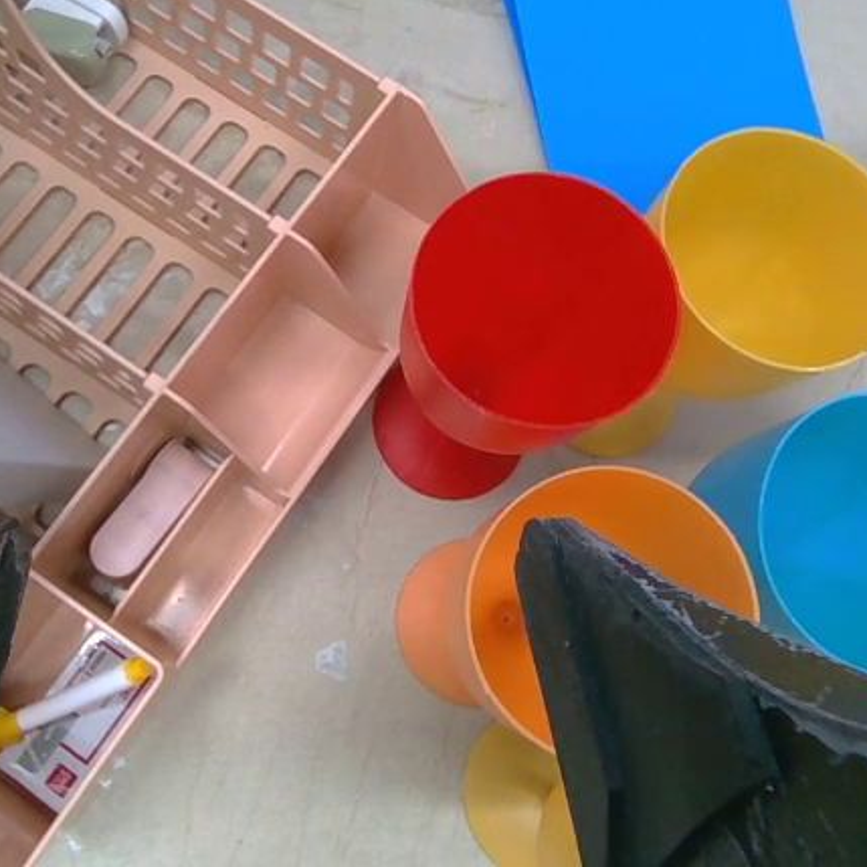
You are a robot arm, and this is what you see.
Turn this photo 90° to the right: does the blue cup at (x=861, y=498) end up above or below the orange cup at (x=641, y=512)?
Below.
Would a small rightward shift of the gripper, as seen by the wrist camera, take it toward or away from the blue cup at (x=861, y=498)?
Toward.
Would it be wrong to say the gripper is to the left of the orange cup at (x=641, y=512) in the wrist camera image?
No.
